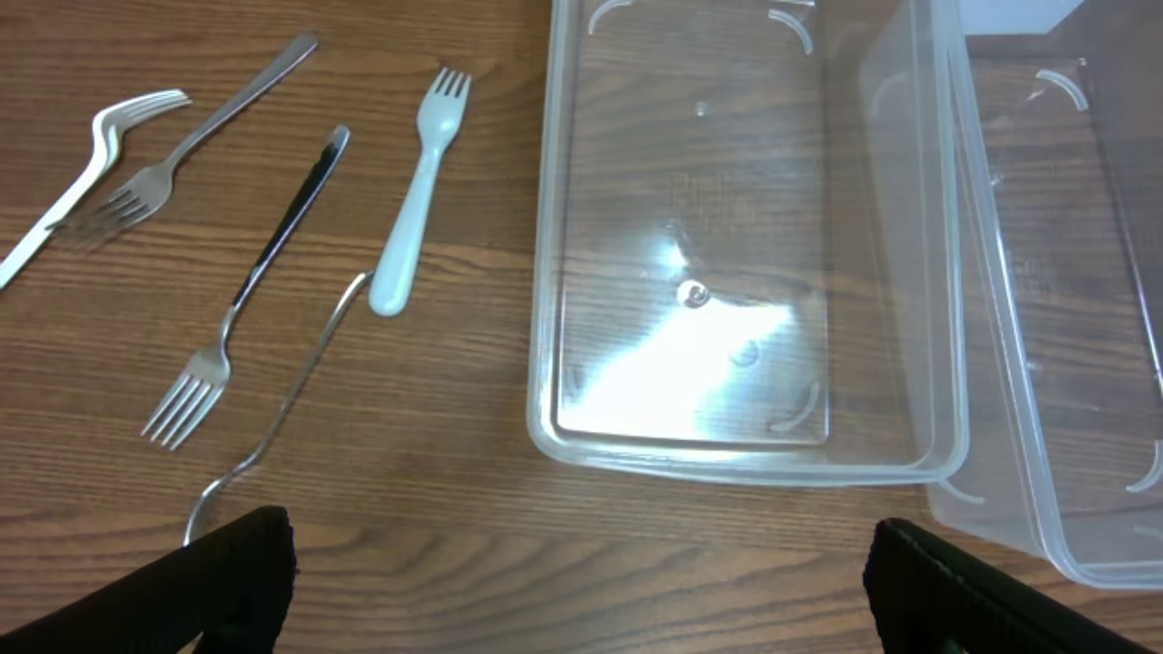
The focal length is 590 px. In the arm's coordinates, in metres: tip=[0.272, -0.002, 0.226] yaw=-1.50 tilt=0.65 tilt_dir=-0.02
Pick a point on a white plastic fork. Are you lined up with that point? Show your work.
White plastic fork: pixel (131, 111)
Going straight down, the gripper lands at: (551, 471)
Error right in the image ~ -0.251 m
Error up in the image ~ 0.203 m
Image right, in the arm's axes = (cos(yaw), sin(yaw)) = (cos(-1.50), sin(-1.50)) = (0.071, -0.997)
Image up, in the arm's axes = (-sin(yaw), cos(yaw)) = (0.997, 0.071)
Move = error right * image right + error up * image up = -0.251 * (0.071, -0.997) + 0.203 * (0.997, 0.071) = (0.185, 0.265) m
Goal = tip + move = (0.272, -0.002) + (0.185, 0.265) = (0.457, 0.263) m
Length of the move = sqrt(0.185**2 + 0.265**2) = 0.323 m
Lined up (within 0.02 m)? 0.323 >= 0.02, so no
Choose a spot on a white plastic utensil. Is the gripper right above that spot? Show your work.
White plastic utensil: pixel (442, 108)
Going straight down, the gripper lands at: (551, 471)
Error right in the image ~ -0.070 m
Error up in the image ~ 0.213 m
Image right, in the arm's axes = (cos(yaw), sin(yaw)) = (cos(-1.50), sin(-1.50)) = (0.071, -0.997)
Image up, in the arm's axes = (-sin(yaw), cos(yaw)) = (0.997, 0.071)
Move = error right * image right + error up * image up = -0.070 * (0.071, -0.997) + 0.213 * (0.997, 0.071) = (0.207, 0.085) m
Goal = tip + move = (0.272, -0.002) + (0.207, 0.085) = (0.479, 0.083) m
Length of the move = sqrt(0.207**2 + 0.085**2) = 0.224 m
Lined up (within 0.02 m)? 0.224 >= 0.02, so no
